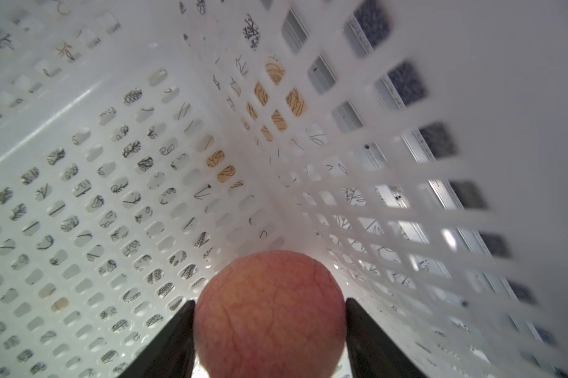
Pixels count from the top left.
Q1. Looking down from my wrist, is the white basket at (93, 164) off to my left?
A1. Yes.

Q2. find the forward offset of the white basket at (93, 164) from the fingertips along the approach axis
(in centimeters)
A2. 4.1 centimeters along the approach axis.

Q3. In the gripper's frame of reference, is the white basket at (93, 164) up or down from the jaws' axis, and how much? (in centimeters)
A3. Move 5.0 centimeters up.

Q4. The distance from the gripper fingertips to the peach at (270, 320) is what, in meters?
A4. 0.021 meters in a straight line.

